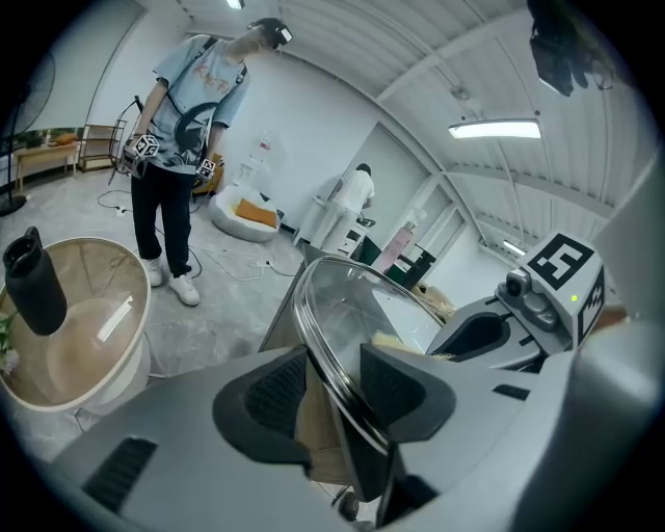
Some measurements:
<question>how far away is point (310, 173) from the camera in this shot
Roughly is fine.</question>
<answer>around 2.4 m</answer>
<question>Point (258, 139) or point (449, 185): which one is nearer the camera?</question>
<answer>point (258, 139)</answer>
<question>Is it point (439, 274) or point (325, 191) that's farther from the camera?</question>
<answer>point (439, 274)</answer>
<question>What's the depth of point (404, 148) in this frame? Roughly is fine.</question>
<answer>around 2.4 m</answer>
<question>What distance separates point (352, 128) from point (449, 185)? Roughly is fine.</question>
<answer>around 2.5 m</answer>
